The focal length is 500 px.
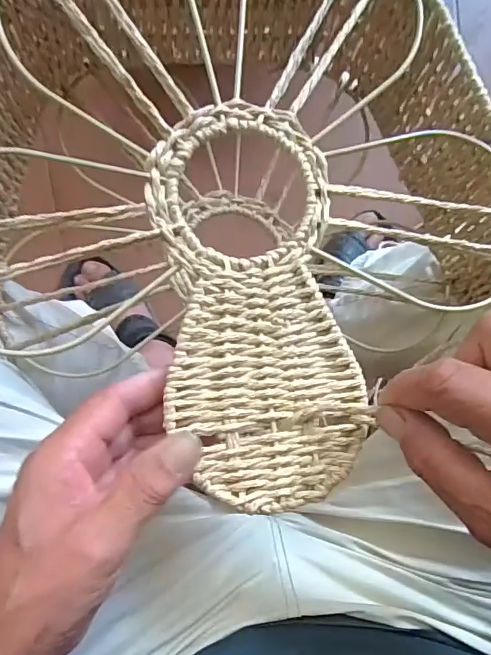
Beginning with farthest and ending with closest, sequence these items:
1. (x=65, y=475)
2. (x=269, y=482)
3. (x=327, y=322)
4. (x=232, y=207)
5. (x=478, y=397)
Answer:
(x=232, y=207) → (x=327, y=322) → (x=269, y=482) → (x=65, y=475) → (x=478, y=397)

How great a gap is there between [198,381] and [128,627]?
0.191 meters

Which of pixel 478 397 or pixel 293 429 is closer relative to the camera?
pixel 478 397

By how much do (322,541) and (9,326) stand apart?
28.4 cm

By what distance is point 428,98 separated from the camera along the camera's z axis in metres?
0.379

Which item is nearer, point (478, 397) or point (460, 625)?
point (478, 397)

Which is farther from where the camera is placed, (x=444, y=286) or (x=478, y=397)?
(x=444, y=286)

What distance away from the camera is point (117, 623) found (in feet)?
1.058

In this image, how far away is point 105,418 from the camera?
0.263 metres

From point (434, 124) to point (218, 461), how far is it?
0.930ft

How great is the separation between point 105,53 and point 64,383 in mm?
235

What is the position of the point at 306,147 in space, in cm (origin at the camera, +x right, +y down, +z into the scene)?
(3.6, -10.2, 31.2)

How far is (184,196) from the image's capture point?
40.9cm

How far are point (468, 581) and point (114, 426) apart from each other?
260 mm

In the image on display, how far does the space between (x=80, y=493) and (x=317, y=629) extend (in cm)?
17.7

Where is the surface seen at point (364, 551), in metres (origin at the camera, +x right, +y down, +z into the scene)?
(0.089, 0.168, 0.352)

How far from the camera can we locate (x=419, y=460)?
221 mm

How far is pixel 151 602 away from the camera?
1.099ft

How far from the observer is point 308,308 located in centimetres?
29.3

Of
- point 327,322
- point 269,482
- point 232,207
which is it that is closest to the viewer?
point 269,482

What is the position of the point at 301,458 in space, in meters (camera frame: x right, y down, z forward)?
(0.031, 0.074, 0.271)

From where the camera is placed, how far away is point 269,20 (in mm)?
403

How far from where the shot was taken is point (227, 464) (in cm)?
26.7
